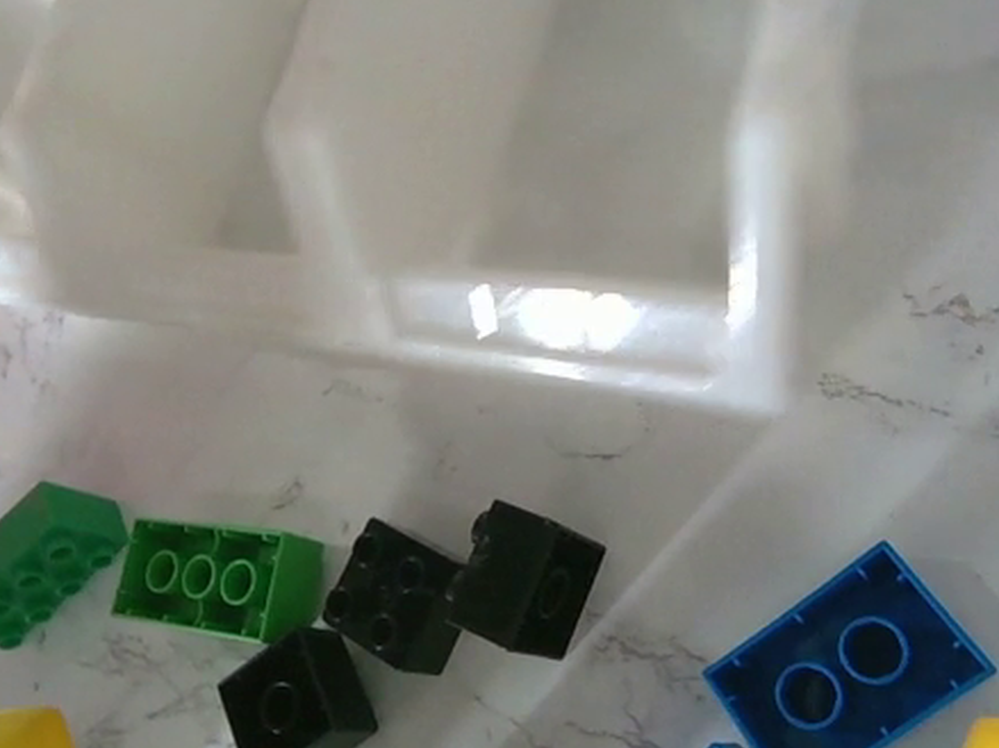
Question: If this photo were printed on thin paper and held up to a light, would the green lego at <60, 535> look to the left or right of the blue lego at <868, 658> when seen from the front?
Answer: left

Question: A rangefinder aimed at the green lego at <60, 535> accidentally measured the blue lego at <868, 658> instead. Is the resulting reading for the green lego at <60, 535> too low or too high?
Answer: too low

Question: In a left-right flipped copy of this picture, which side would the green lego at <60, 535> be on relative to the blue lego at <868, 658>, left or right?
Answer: right

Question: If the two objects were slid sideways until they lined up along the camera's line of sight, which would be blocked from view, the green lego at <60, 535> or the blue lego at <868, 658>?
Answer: the green lego

